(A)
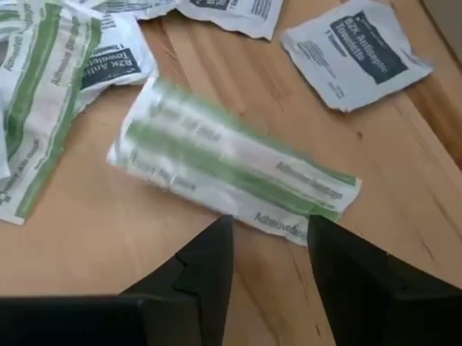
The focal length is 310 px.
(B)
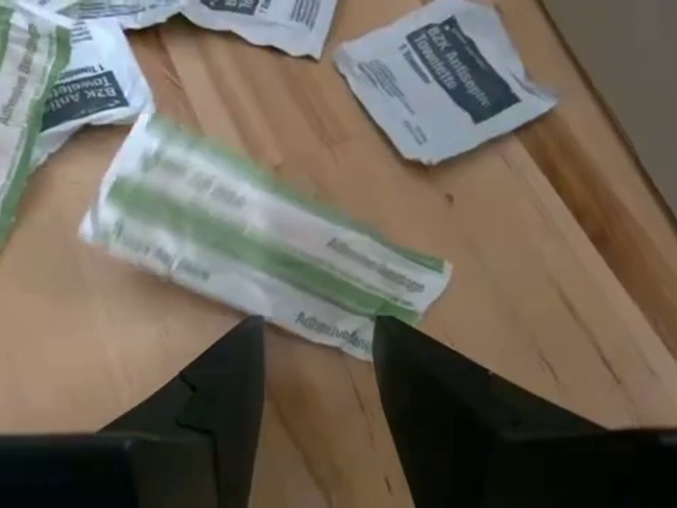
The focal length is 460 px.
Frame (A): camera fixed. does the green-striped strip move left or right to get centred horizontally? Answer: right
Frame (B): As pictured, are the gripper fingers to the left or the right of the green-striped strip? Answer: right
